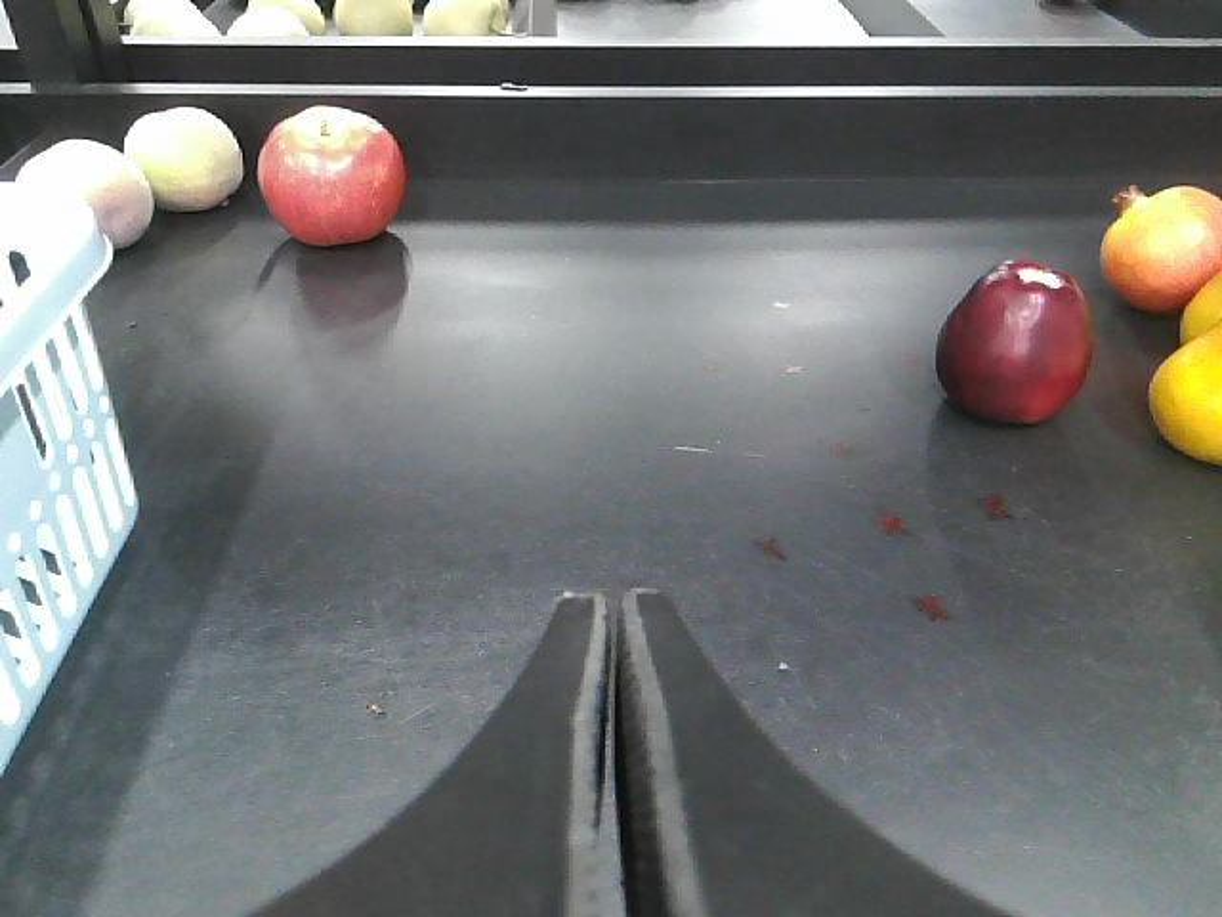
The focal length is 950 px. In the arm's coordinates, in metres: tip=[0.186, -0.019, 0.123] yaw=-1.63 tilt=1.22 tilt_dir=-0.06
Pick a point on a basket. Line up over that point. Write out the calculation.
Basket: pixel (65, 476)
Where the gripper would land: below the picture
Error right in the picture ≈ -0.211 m
Error up in the picture ≈ 0.203 m
Picture right, in the arm's axes = (cos(yaw), sin(yaw)) = (cos(-1.63), sin(-1.63)) = (-0.059, -0.998)
Picture up, in the arm's axes = (-sin(yaw), cos(yaw)) = (0.998, -0.059)
Move = error right × picture right + error up × picture up = -0.211 × (-0.059, -0.998) + 0.203 × (0.998, -0.059) = (0.215, 0.199) m
Goal = tip + move = (0.186, -0.019) + (0.215, 0.199) = (0.401, 0.180) m
Distance to move = √(0.215² + 0.199²) = 0.293 m
Lined up to begin with (within 0.02 m)? 0.293 ≥ 0.02, so no
